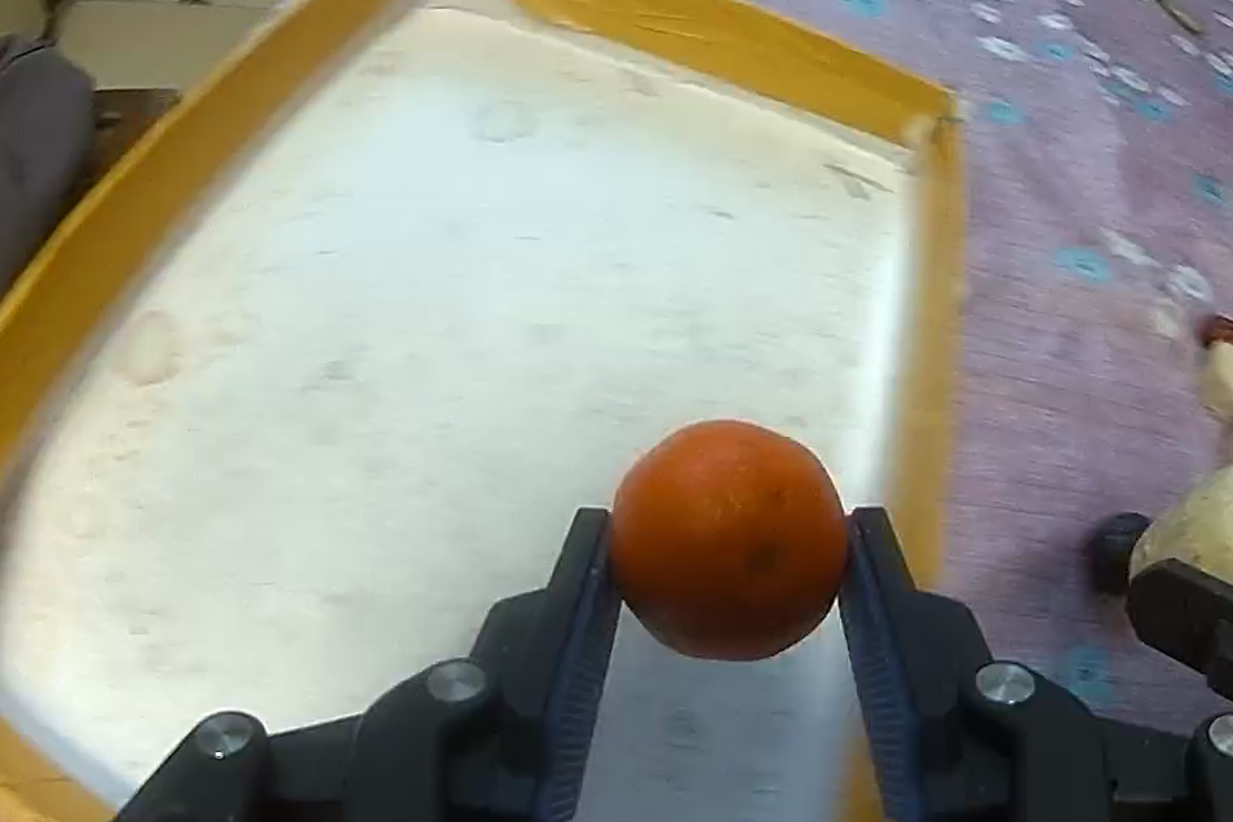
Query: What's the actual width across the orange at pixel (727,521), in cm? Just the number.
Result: 3.4
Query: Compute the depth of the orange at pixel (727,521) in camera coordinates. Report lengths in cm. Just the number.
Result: 10.2
